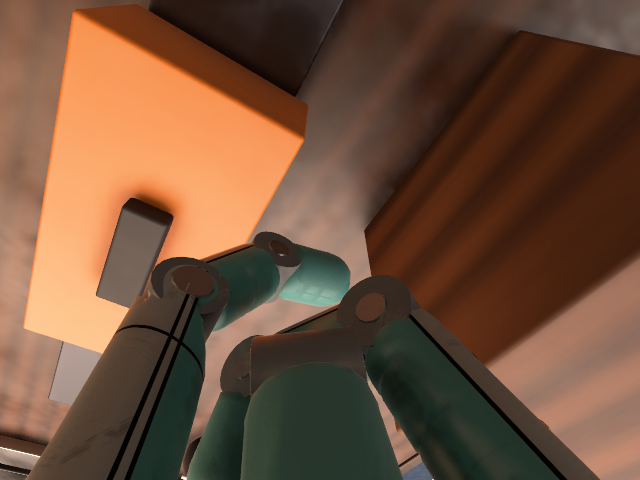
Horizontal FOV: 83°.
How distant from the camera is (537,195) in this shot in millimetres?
124

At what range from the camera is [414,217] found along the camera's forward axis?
0.638 feet

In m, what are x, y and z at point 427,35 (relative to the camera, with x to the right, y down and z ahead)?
(0.054, -0.103, 0.185)

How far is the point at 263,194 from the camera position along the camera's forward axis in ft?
0.519

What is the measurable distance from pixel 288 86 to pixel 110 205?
0.332 ft

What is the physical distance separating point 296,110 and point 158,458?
14.5cm

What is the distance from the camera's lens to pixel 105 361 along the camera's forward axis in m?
0.062

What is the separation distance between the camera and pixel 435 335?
6.6 centimetres

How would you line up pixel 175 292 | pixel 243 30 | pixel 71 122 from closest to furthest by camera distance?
pixel 175 292
pixel 71 122
pixel 243 30

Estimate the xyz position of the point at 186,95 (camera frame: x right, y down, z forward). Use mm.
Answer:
(-49, -54, 135)

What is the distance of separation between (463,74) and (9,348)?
0.423 metres

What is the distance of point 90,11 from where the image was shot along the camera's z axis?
0.125 metres

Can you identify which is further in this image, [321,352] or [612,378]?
[612,378]

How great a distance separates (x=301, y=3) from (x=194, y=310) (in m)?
0.150

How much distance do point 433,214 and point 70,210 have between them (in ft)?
0.553

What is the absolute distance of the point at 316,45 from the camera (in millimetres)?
172

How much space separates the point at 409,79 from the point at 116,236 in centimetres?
16.6

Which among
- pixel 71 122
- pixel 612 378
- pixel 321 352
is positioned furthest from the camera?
pixel 71 122

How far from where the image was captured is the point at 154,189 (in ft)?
0.517

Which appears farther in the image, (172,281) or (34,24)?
(34,24)

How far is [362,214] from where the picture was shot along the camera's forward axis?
0.802ft

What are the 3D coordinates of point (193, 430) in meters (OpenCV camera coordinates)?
(-0.140, 0.212, 0.405)

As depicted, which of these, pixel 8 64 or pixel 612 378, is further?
pixel 8 64
